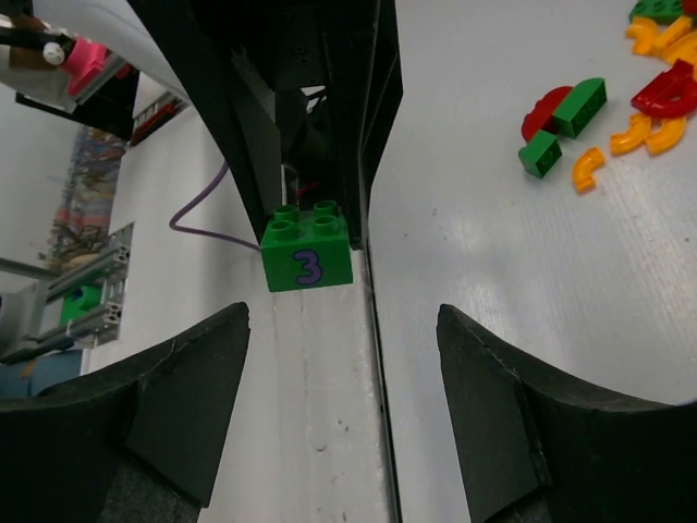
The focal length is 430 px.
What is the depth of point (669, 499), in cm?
4.2
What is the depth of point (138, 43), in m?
0.389
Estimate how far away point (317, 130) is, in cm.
55.3
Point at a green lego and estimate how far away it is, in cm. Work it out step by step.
Pixel: (306, 250)
Opposite edges: (261, 251), (349, 241)
Size in the image = √((349 − 261)² + (251 − 241)²) = 89 px
Actual size ≈ 3.1 cm
Depth = focal length × actual size / size in the image = 430 × 3.1 / 89 = 15.0 cm
